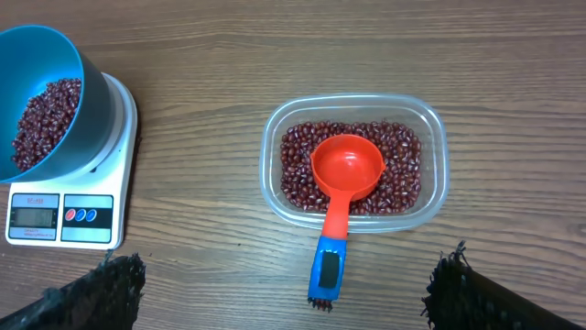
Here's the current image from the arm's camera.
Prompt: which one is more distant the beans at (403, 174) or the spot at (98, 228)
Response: the spot at (98, 228)

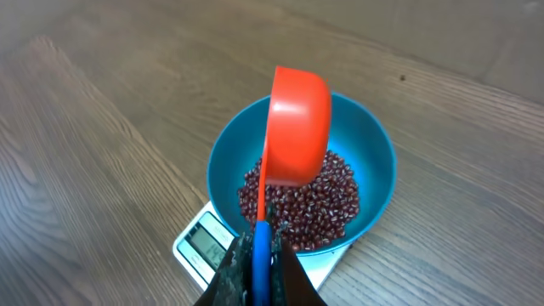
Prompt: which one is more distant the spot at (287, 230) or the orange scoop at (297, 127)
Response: the spot at (287, 230)

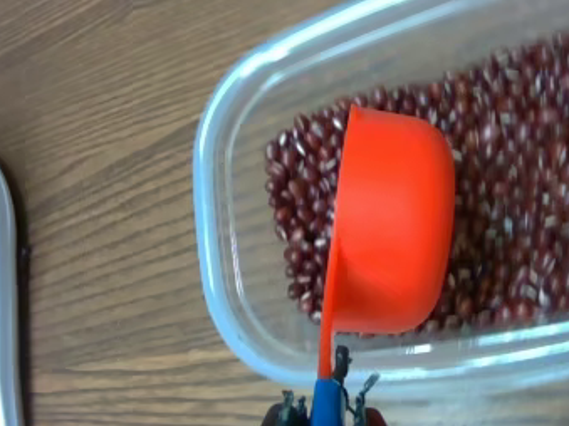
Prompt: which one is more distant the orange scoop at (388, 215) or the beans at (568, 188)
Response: the beans

